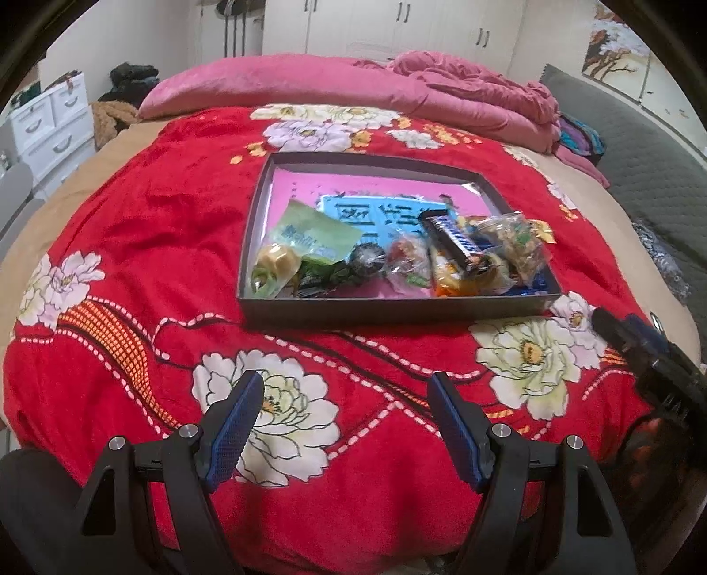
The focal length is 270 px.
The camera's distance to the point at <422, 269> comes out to 0.206 m.
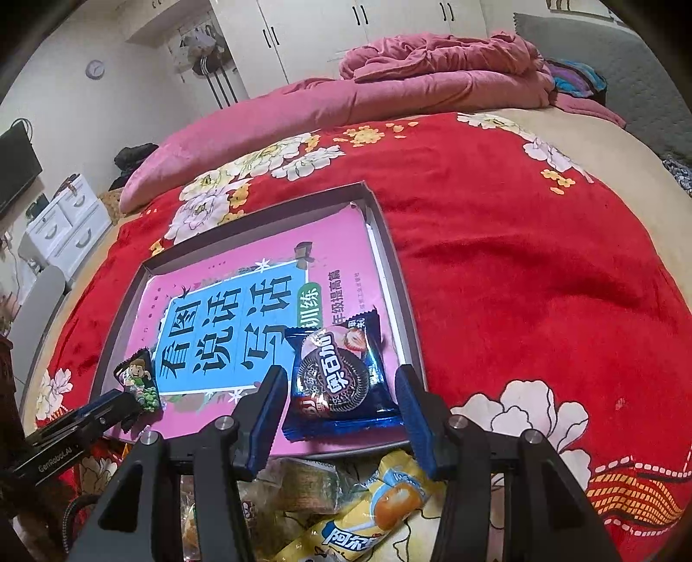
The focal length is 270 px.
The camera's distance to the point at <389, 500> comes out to 0.091 m.
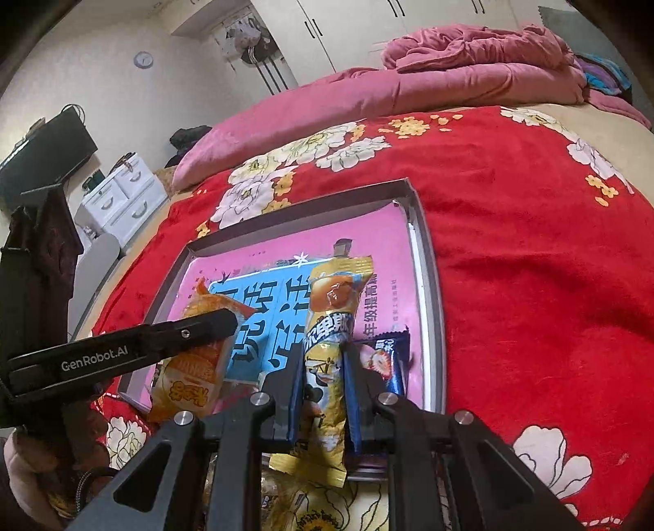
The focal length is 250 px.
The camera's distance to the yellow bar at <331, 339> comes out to 0.109 m.
